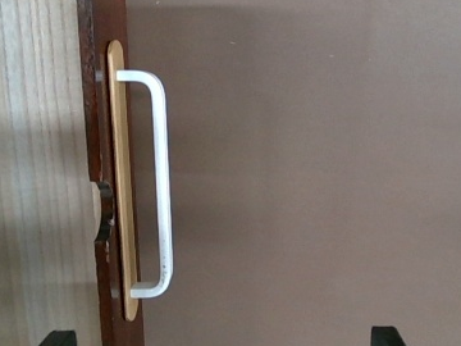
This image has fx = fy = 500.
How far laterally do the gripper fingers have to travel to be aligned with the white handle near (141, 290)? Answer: 7.2 cm to the left, roughly.
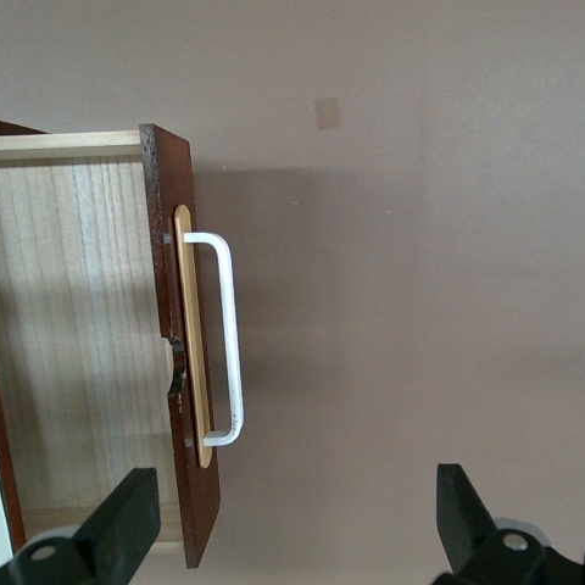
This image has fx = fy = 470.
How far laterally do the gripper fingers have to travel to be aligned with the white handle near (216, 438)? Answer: 7.5 cm to the left, roughly.
